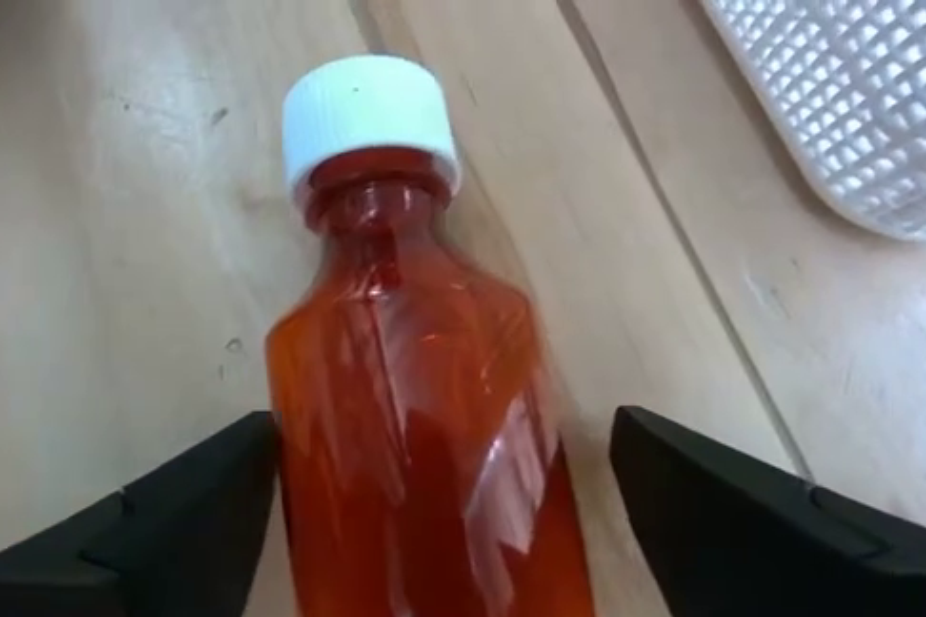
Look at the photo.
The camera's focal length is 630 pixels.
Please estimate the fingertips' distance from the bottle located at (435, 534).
My estimate: 1.1 inches.
